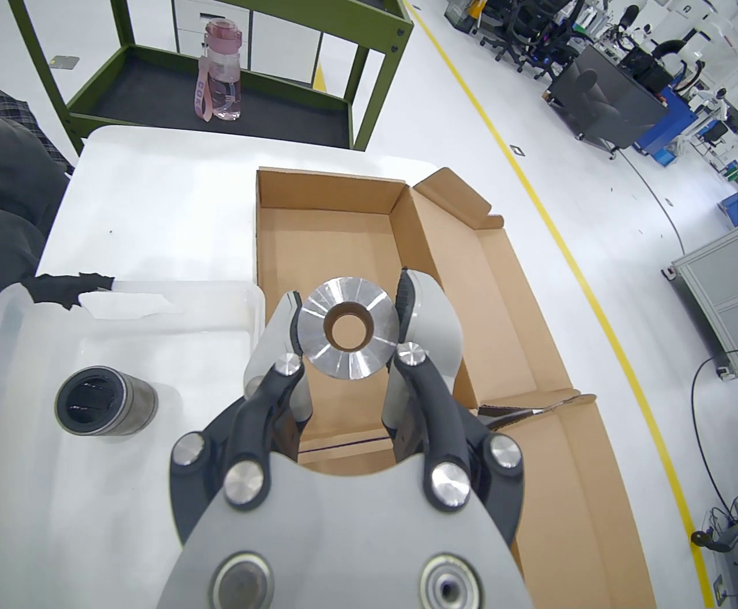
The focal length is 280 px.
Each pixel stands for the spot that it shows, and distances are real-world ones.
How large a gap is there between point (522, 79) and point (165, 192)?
13.226ft

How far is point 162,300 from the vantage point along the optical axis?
242mm

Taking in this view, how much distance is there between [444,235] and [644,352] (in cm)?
193.1

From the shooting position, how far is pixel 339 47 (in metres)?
1.98

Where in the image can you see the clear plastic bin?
[173, 288]

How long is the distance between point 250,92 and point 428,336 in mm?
980

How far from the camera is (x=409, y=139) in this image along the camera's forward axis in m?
1.63

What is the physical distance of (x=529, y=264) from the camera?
1455mm

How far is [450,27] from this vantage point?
299.0 centimetres

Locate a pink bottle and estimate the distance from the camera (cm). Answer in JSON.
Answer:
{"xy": [218, 71], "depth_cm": 62.7}

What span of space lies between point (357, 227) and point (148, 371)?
31.8cm

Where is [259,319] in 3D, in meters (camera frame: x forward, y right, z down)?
(0.235, -0.086, 0.022)

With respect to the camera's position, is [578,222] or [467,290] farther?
[578,222]

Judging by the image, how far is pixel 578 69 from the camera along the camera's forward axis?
2.45 metres

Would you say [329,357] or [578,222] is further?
[578,222]

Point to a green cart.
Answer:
(230,127)

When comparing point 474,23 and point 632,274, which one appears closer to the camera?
point 632,274

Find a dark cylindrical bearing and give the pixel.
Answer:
(107, 405)

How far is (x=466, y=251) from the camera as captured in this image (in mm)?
445

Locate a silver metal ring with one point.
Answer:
[322, 355]

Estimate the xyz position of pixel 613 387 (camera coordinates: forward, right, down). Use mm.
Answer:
(1275, 1260, 463)

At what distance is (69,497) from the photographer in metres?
0.22
